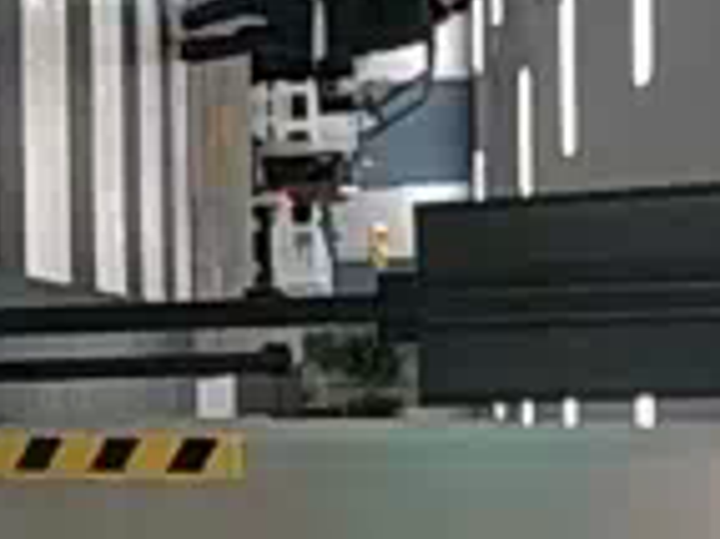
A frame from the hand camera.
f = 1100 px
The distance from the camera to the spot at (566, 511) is 252 cm.
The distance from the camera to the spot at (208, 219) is 761 cm.
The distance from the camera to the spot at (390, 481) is 253 cm.
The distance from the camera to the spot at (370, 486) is 253 cm.
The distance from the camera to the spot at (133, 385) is 503 cm.
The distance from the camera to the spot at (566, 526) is 252 cm.
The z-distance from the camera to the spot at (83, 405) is 405 cm.
